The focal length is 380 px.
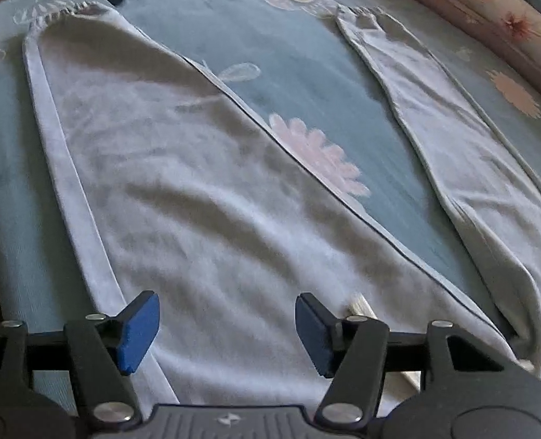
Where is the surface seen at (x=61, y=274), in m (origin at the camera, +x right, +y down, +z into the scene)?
(-0.143, 0.039, 0.237)

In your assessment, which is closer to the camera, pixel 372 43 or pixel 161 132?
pixel 161 132

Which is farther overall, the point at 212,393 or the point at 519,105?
the point at 519,105

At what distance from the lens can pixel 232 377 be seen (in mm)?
222

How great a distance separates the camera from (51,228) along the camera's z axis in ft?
0.839

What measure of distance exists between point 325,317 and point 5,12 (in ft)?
2.183

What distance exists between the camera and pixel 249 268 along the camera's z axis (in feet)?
0.894

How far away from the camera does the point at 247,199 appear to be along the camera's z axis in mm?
312

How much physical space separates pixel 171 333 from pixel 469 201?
33.2cm

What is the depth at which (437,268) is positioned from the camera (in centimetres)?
31.5

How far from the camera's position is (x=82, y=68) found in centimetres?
37.8

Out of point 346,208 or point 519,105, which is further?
point 519,105

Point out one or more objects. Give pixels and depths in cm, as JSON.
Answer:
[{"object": "blue bedspread", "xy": [253, 26], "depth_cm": 51.3}, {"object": "grey sweatpants", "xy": [222, 187], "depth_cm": 31.5}]

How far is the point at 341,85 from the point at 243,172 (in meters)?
0.215

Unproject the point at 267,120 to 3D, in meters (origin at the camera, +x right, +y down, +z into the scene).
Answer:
(-0.002, -0.099, 0.381)

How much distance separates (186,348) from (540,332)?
0.279 metres

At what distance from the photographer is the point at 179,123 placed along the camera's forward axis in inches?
13.76

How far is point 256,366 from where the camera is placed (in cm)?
23.0
